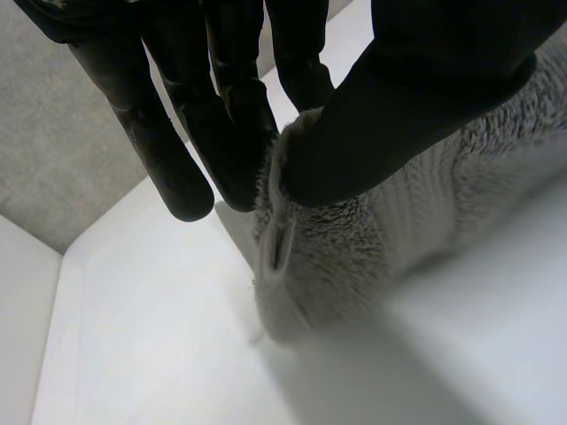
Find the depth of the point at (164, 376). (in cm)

29.9 centimeters

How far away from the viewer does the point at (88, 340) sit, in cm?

41.6 centimeters

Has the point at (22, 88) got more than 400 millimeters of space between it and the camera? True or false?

true

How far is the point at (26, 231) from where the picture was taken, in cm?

67.9 centimeters

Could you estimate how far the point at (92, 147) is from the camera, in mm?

678 millimeters

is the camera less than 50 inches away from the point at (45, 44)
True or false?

true

